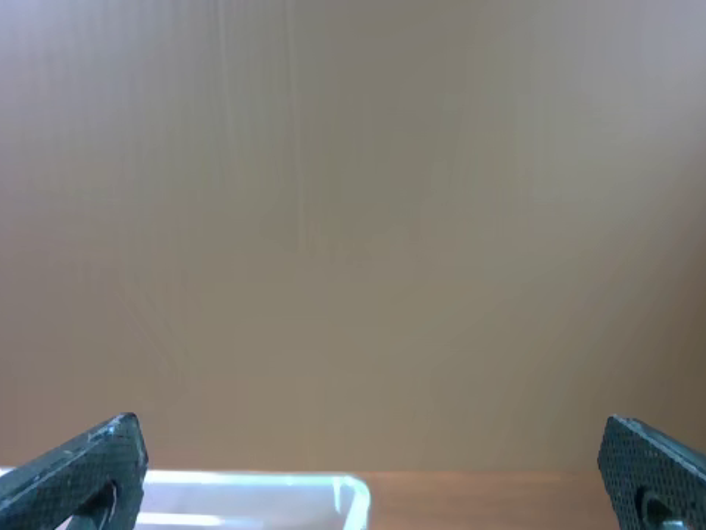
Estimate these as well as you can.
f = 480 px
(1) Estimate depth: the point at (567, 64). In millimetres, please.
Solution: 522 millimetres.
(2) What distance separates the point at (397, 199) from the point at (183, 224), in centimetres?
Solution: 28.2 centimetres.
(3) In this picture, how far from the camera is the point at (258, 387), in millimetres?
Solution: 678 millimetres.
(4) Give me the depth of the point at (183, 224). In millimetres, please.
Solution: 638 millimetres.
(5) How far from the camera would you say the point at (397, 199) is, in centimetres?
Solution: 59.8 centimetres.
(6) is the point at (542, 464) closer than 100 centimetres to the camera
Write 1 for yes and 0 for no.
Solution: 1
